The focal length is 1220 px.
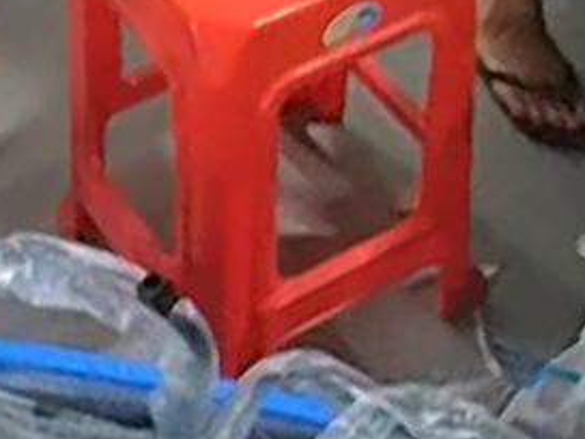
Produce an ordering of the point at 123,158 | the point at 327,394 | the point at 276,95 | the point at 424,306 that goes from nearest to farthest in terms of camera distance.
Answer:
1. the point at 327,394
2. the point at 276,95
3. the point at 424,306
4. the point at 123,158

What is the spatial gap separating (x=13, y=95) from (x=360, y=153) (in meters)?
0.489

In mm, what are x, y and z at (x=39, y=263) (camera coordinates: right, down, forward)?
(-165, 29, 786)

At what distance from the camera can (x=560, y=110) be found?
1633 millimetres

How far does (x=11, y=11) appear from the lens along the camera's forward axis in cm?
165.7

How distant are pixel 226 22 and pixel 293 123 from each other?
0.564 metres

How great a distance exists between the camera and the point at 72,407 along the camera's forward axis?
3.037 ft

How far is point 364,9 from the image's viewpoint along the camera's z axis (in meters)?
1.076

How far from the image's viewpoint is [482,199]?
1697mm

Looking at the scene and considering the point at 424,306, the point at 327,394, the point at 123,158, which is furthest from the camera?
the point at 123,158

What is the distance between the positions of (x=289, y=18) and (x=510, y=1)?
2.179 feet

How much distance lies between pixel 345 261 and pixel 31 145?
59.9 cm

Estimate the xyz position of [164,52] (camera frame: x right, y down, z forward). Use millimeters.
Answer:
(-114, -149, 1084)

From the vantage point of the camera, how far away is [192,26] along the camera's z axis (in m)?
1.056

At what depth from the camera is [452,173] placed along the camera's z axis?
1.311 metres

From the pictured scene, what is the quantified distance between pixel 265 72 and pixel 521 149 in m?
0.694

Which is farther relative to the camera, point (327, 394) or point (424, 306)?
point (424, 306)

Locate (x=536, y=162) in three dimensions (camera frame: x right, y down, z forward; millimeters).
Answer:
(321, -76, 1664)

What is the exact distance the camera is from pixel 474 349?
1.410 m

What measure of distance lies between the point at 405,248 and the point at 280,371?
49.3 cm

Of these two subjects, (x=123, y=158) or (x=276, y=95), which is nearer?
(x=276, y=95)

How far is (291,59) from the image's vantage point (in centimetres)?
106.8
